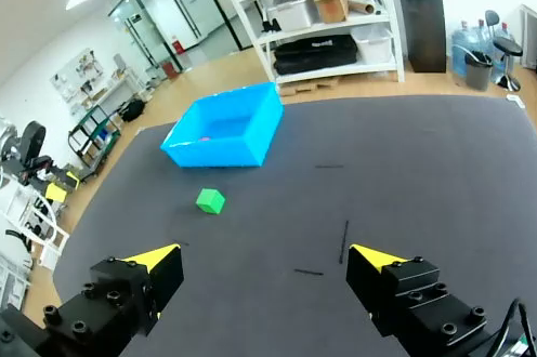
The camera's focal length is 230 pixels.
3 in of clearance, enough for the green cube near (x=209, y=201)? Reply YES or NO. YES
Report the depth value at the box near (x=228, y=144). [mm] The box near (x=228, y=144) sits about 371 mm away.
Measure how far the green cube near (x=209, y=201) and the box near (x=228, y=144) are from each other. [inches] Close to 3.9 in.
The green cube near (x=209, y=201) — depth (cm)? It's about 35.3 cm away.
